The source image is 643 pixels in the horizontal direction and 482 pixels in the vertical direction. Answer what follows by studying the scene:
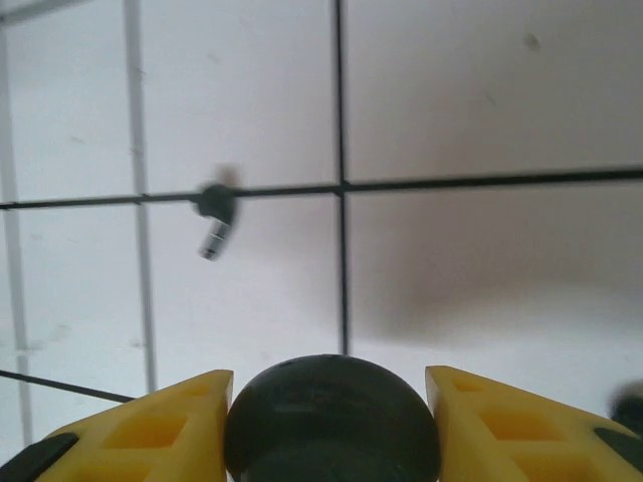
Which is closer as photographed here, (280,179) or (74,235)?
(280,179)

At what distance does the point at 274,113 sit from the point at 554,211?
0.105 metres

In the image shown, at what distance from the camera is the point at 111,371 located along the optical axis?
0.201 metres

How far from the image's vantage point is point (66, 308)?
21.1cm

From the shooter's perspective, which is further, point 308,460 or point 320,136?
point 320,136

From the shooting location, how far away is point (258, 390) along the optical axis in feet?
0.270

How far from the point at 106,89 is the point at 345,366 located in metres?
0.181

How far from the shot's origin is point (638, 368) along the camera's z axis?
116 mm

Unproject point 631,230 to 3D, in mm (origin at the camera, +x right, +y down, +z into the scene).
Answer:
(90, -4, 114)

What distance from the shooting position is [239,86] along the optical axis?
0.160 meters

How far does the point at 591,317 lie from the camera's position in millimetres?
119

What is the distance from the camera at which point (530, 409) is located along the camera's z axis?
6.9 cm

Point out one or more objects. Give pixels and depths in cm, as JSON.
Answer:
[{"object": "black charging case", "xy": [331, 422], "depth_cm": 7.4}]

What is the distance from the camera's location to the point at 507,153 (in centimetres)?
12.5

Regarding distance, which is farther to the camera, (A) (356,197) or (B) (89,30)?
(B) (89,30)

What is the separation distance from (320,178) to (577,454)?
0.377ft

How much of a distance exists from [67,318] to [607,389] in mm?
242

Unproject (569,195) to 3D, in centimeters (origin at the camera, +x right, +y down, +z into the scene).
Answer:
(7.5, -1.5, 11.9)
